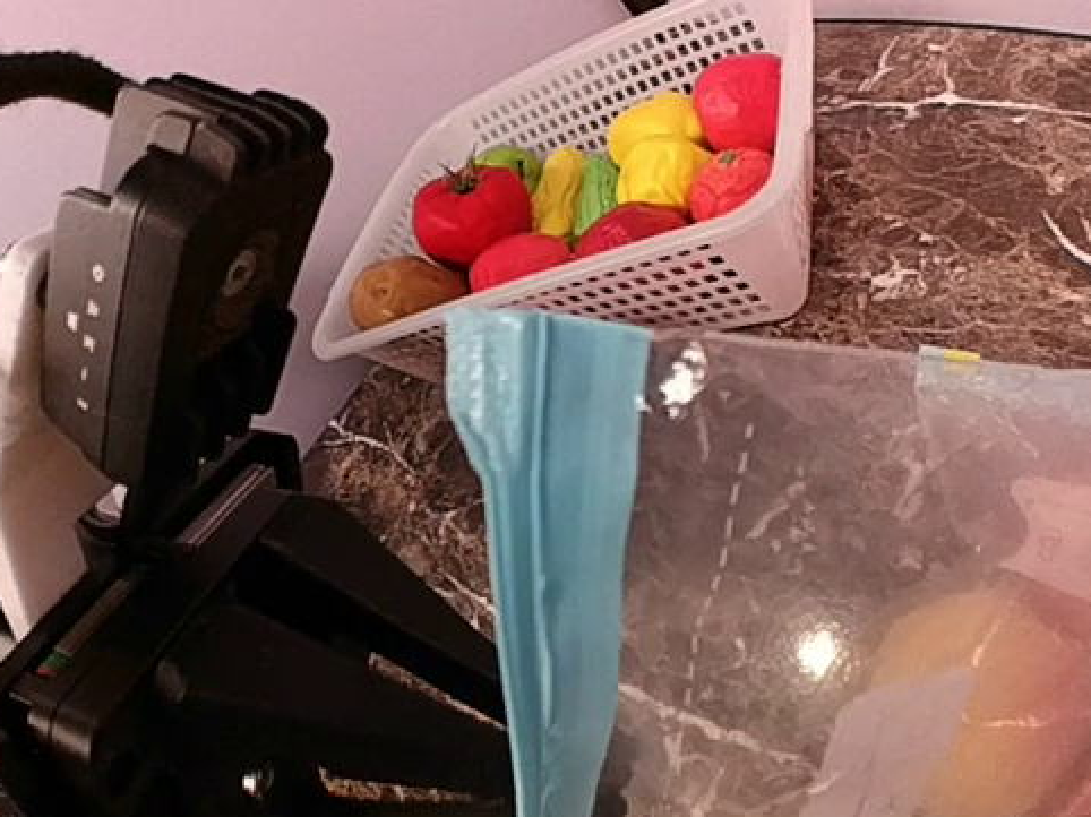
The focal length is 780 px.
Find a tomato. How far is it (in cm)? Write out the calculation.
Location: (471, 207)
Endpoints: (417, 242), (524, 182)
Span in the image = √((524 - 417)² + (242 - 182)²) = 123 px
True span ≈ 8.1 cm
Distance = focal length · true span / span in the image = 780 · 8.1 / 123 = 51.4 cm
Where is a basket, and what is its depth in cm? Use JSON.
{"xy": [729, 270], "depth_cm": 34.9}
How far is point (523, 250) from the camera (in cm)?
44.7
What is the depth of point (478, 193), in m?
0.471
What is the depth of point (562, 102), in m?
0.535
